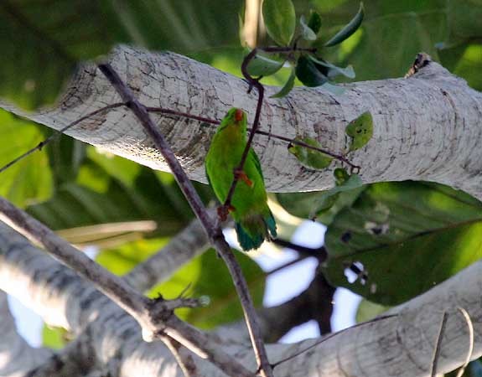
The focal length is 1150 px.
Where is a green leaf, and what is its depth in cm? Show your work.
Position in the image: (213, 288)
Endpoints: (151, 296), (264, 281)
Apparent span = sqrt((264 - 151)**2 + (296 - 281)**2) = 114 px
Actual span ~ 12.5 cm
Distance from the camera = focal length * actual span / apparent span = 1150 * 12.5 / 114 = 126.1 cm
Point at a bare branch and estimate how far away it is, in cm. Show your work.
Position in the image: (169, 257)
Endpoints: (131, 285), (204, 231)
Apparent span = sqrt((204 - 131)**2 + (285 - 231)**2) = 91 px
Actual span ~ 8.6 cm
Distance from the camera = focal length * actual span / apparent span = 1150 * 8.6 / 91 = 108.7 cm
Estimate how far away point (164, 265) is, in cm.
109.2
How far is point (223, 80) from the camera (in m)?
0.74
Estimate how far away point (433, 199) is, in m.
1.05
